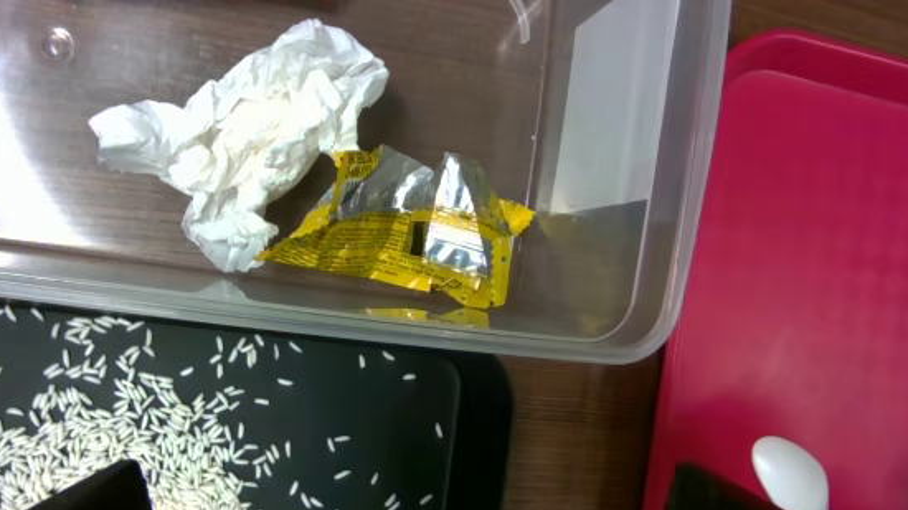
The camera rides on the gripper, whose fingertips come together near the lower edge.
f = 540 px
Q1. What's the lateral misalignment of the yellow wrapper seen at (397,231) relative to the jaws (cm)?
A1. 0.5 cm left.

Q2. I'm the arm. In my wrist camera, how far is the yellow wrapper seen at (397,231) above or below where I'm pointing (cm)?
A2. 0.8 cm up.

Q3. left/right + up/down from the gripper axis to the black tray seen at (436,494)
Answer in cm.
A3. 1.1 cm right, 11.2 cm down.

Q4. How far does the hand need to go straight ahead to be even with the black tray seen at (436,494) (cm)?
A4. 10.6 cm.

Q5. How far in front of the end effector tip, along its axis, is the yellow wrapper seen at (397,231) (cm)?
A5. 11.5 cm.

